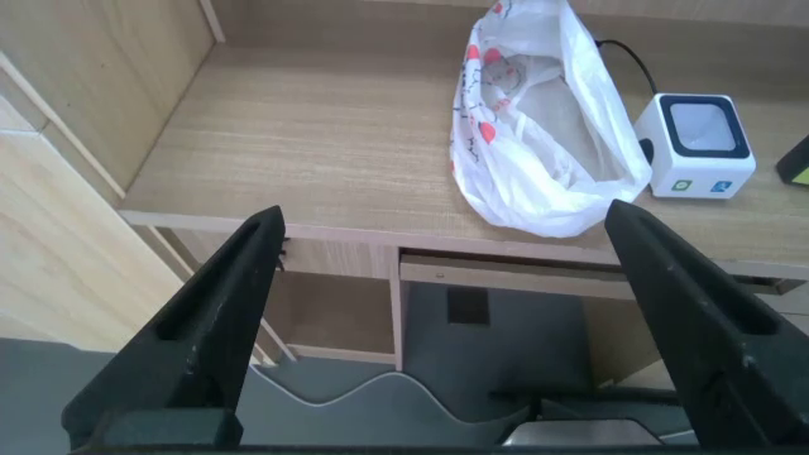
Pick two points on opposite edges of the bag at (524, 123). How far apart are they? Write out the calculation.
Actual span ≈ 20.1 cm
Edge pixels: (450, 156), (613, 85)
Span in pixels = √((613 − 450)² + (156 − 85)²) = 178 px
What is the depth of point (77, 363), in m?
1.08
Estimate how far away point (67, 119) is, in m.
0.40
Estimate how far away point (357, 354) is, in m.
1.01
